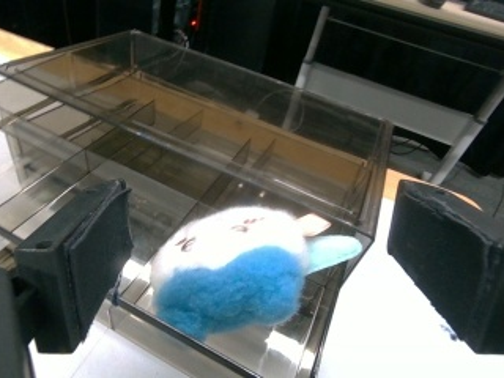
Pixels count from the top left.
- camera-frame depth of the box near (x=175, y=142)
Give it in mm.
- 176 mm
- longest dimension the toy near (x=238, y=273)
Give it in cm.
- 8.6 cm
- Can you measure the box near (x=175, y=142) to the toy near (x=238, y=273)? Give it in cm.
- 8.5 cm
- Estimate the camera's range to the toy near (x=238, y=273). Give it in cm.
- 11.6 cm
